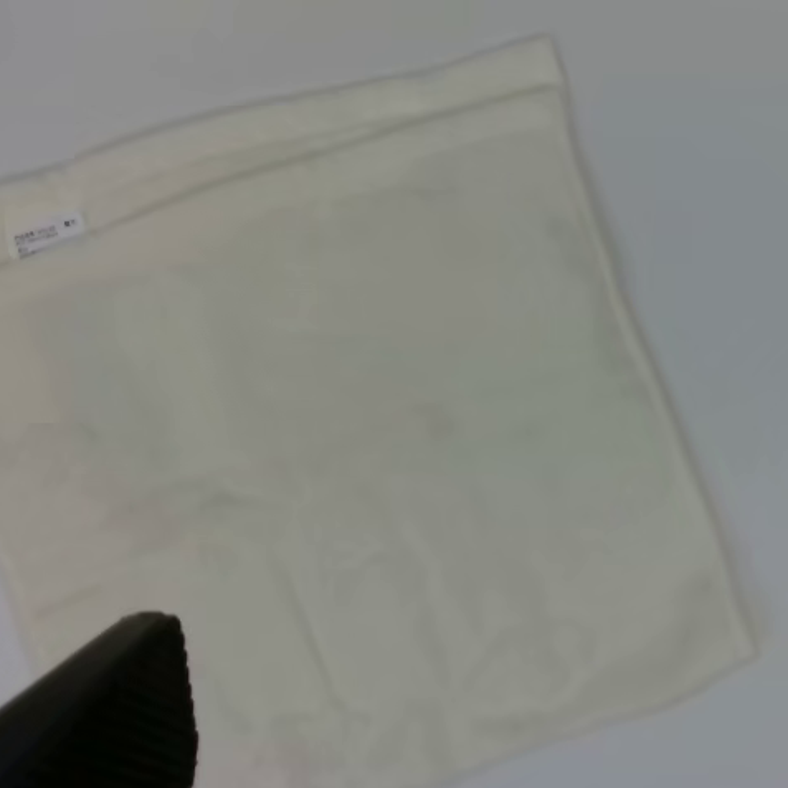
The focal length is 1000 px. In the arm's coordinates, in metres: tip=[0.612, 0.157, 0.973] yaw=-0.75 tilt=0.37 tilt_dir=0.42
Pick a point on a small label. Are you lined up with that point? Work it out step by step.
Small label: pixel (43, 237)
Going straight down, the gripper lands at: (413, 445)
Error right in the image ≈ -0.127 m
Error up in the image ≈ 0.077 m
Image right, in the arm's axes = (cos(yaw), sin(yaw)) = (cos(-0.75), sin(-0.75)) = (0.732, -0.682)
Image up, in the arm's axes = (-sin(yaw), cos(yaw)) = (0.682, 0.732)
Move = error right × image right + error up × image up = -0.127 × (0.732, -0.682) + 0.077 × (0.682, 0.732) = (-0.040, 0.143) m
Goal = tip + move = (0.612, 0.157) + (-0.040, 0.143) = (0.572, 0.300) m
Distance to move = √((-0.040)² + 0.143²) = 0.148 m
Lined up (within 0.02 m)? 0.148 ≥ 0.02, so no
